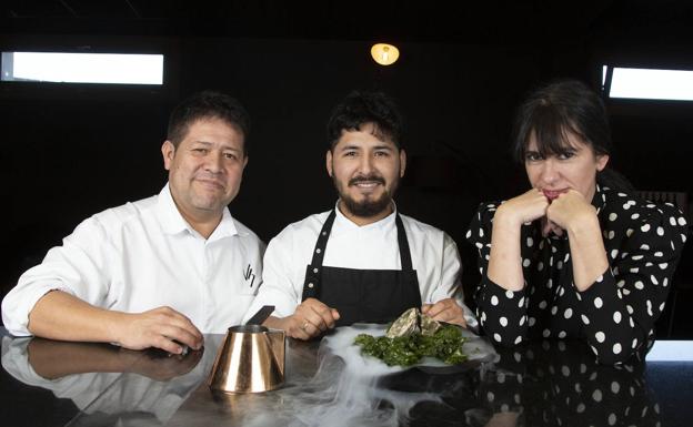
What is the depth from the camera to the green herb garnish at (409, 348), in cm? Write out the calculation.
Edge pixels: (356, 345), (464, 337)
Physical size across the view ≈ 15.5 cm
Apparent size = √((464 - 356)² + (345 - 337)²) = 108 px
Focal length ≈ 640 px
Depth = focal length × physical size / apparent size = 640 × 15.5 / 108 = 91.9 cm
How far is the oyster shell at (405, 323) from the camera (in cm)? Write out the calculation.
Edge pixels: (386, 331), (420, 322)
Physical size across the view ≈ 5.3 cm
Apparent size = √((420 - 386)² + (331 - 322)²) = 35 px
Depth = focal length × physical size / apparent size = 640 × 5.3 / 35 = 96.9 cm
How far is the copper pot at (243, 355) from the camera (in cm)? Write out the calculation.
Edge pixels: (212, 368), (285, 368)
Physical size across the view ≈ 8.7 cm
Apparent size = 285 - 212 = 73 px
Depth = focal length × physical size / apparent size = 640 × 8.7 / 73 = 76.3 cm
